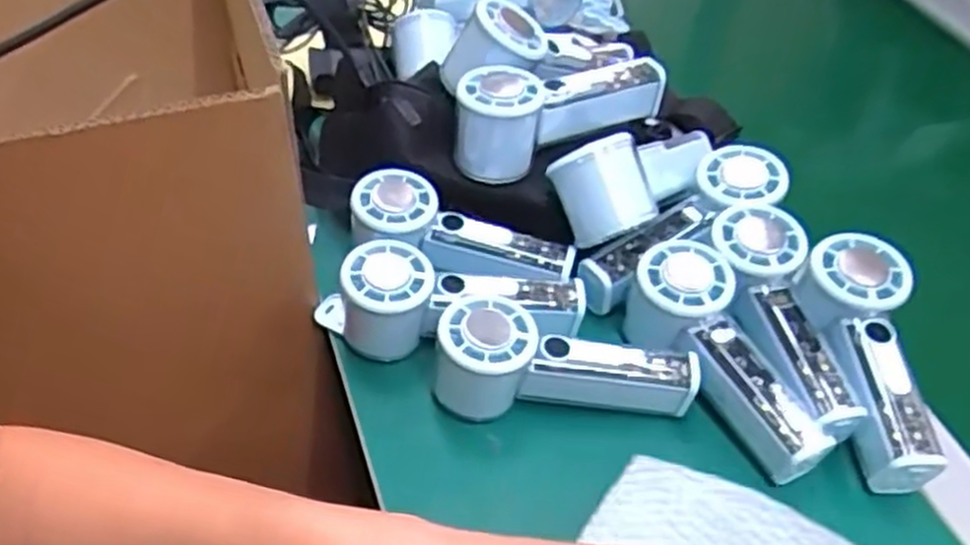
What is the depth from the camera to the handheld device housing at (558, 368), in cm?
47.8
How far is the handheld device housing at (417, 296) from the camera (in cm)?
50.5
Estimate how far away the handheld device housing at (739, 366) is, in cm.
47.9
